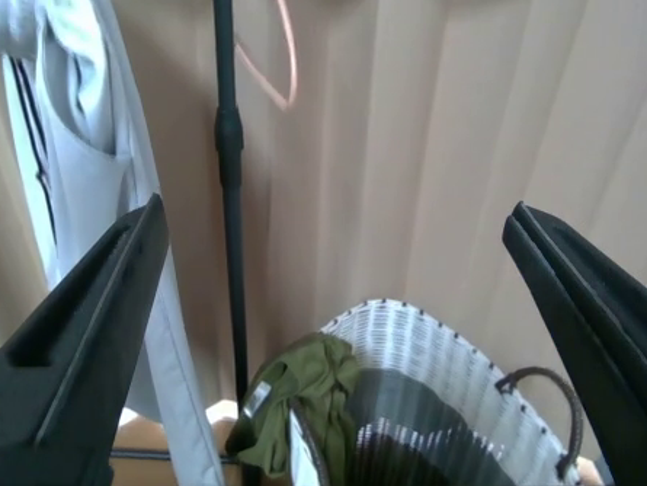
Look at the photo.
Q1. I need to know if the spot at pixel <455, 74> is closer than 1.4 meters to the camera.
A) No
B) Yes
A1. B

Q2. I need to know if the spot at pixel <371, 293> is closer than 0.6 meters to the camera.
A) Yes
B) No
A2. B

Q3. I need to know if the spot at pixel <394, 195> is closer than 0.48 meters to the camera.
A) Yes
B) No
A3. B

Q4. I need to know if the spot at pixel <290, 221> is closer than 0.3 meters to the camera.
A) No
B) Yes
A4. A

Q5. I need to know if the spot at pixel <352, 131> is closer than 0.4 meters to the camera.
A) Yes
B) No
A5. B

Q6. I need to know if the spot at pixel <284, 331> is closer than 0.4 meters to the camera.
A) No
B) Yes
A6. A

